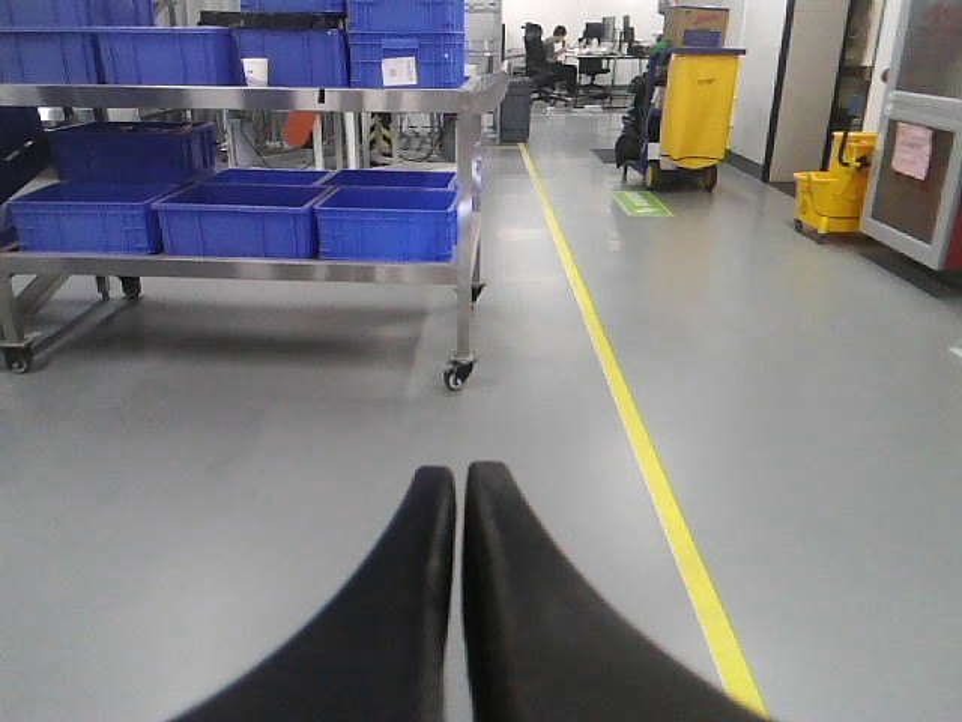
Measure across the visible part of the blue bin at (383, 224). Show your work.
True size ~ 39.0 cm
Opposite edges: (319, 224), (457, 224)
Size in pixels = 457 - 319 = 138 px
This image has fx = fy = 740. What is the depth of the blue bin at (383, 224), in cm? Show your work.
Depth = focal length * true size / size in pixels = 740 * 39.0 / 138 = 209.1 cm
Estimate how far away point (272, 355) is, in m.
2.460
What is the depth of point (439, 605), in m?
0.078
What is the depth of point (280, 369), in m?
2.378
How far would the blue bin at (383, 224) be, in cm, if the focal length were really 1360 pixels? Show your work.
Depth = focal length * true size / size in pixels = 1360 * 39.0 / 138 = 384.3 cm
